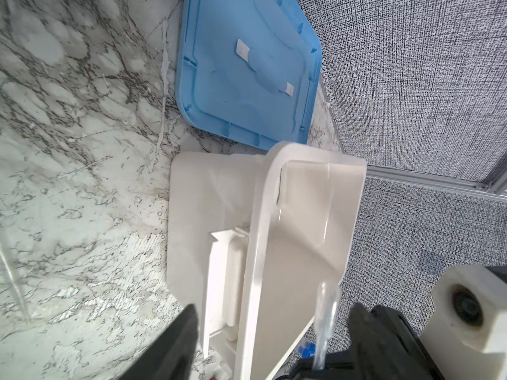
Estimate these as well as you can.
the blue lid at pixel (245, 72) forward offset from the jaw tips along the tool axis - 31 centimetres
the blue lid at pixel (245, 72) vertical offset from gripper line, gripper frame - 10 centimetres up
fingertip-to-blue lid at pixel (245, 72) lateral offset - 4 centimetres to the left
